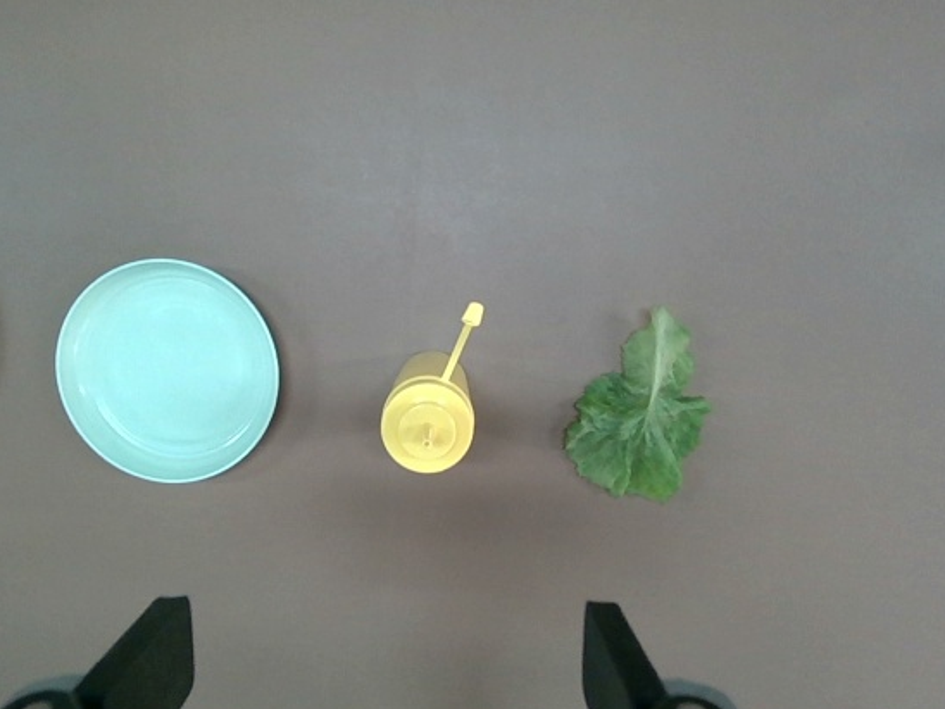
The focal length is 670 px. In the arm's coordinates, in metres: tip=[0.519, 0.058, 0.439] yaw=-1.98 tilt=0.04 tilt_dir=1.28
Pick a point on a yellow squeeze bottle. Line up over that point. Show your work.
Yellow squeeze bottle: at (428, 407)
Where the gripper would land: (434, 418)
Gap right in the image ≈ -0.004 m
Gap up in the image ≈ 0.006 m
Image right, in the arm's axes = (cos(yaw), sin(yaw)) = (cos(-1.98), sin(-1.98)) = (-0.398, -0.917)
Image up, in the arm's axes = (-sin(yaw), cos(yaw)) = (0.917, -0.398)
Move = gap right × image right + gap up × image up = -0.004 × (-0.398, -0.917) + 0.006 × (0.917, -0.398) = (0.007, 0.001) m
New position = tip + move = (0.519, 0.058) + (0.007, 0.001) = (0.526, 0.059) m
Length of the move = √(0.007² + 0.001²) = 0.007 m
Already lined up (within 0.02 m)? 0.007 < 0.02, so yes
